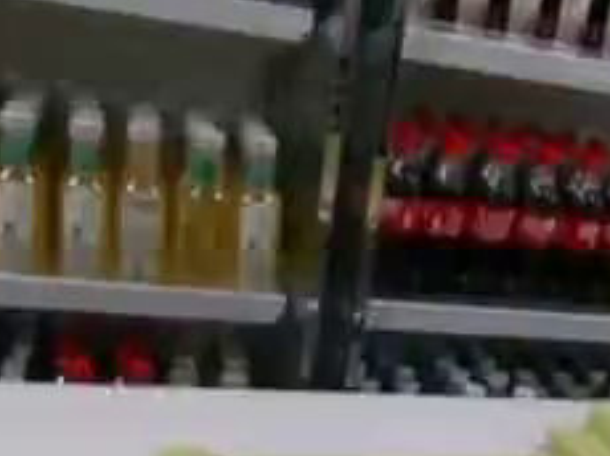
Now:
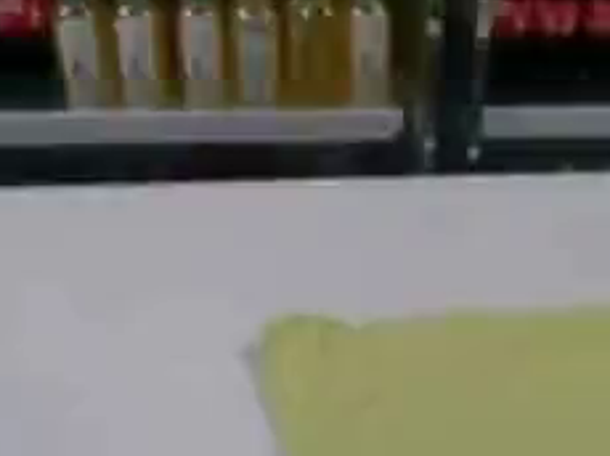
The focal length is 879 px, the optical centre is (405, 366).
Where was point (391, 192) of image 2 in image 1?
[267, 407]
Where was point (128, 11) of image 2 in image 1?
[9, 175]
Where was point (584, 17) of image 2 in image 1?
[469, 222]
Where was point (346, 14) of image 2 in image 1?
[236, 200]
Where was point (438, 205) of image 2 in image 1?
[316, 426]
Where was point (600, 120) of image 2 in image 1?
[480, 319]
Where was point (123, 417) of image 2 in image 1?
out of view
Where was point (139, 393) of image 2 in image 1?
out of view
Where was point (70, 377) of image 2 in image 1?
out of view
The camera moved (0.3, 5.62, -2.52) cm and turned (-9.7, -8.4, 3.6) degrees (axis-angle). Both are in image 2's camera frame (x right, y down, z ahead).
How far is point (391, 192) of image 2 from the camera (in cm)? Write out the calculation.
Match in image 1: (267, 407)
Lens distortion: small
Corrected for the turn = (267, 407) rotated by (9.7, 8.4, -3.6) degrees = (395, 262)
Disparity in y = 262 − 192 = 70 px
Pixels from centre = 262 − 366 = -104 px
Depth = (focal length × move down − pixels from centre × move ahead) / disparity = (879 × 5.62 − (-104) × (-2.52)) / 70 = (4939.98 − 262.08) / 70 = 4677.9 / 70 = 66.8 cm
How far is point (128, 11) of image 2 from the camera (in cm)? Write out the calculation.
Match in image 1: (9, 175)
Lens distortion: small
Corrected for the turn = (9, 175) rotated by (9.7, 8.4, -3.6) degrees = (125, 49)
Disparity in y = 49 − 11 = 38 px
Pixels from centre = 49 − 366 = -317 px
Depth = (focal length × move down − pixels from centre × move ahead) / disparity = (879 × 5.62 − (-317) × (-2.52)) / 38 = (4939.98 − 798.84) / 38 = 4141.14 / 38 = 109.0 cm
